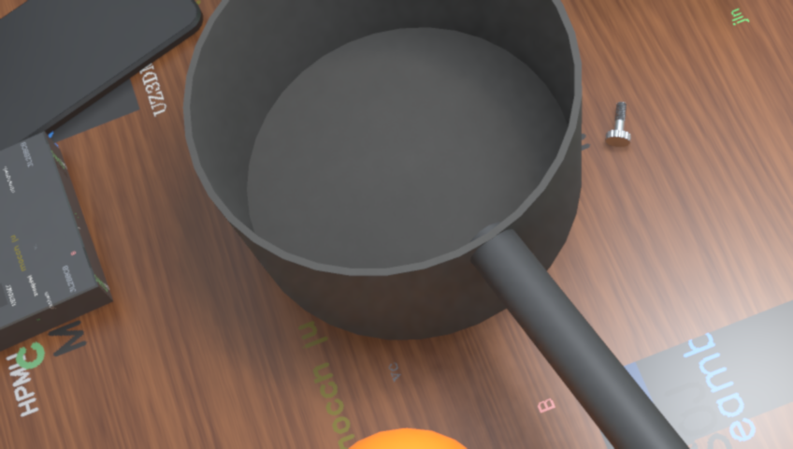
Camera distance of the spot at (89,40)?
73.4 cm

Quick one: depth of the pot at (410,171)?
68.5 cm

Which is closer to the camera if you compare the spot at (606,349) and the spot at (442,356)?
the spot at (606,349)

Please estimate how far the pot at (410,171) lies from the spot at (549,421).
13.8 cm

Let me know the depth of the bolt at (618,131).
66.8 cm

